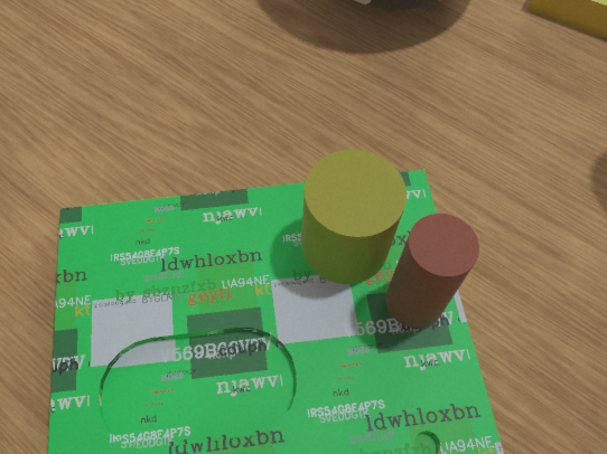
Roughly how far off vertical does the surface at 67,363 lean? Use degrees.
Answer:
90 degrees
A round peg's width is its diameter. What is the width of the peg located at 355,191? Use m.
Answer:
0.048 metres
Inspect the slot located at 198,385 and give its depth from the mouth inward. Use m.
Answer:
0.006 metres
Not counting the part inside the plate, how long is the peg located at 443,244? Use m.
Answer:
0.067 metres
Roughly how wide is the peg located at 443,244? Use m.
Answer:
0.030 metres
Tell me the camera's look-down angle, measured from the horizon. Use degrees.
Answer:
62 degrees
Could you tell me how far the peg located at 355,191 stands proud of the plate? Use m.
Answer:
0.056 metres
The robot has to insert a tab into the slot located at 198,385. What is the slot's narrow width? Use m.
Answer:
0.053 metres
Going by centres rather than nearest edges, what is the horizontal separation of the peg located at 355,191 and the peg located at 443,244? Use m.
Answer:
0.048 metres
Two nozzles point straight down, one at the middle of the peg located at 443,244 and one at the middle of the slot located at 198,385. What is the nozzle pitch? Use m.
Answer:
0.118 metres
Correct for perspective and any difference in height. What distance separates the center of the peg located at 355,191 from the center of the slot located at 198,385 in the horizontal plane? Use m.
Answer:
0.107 metres
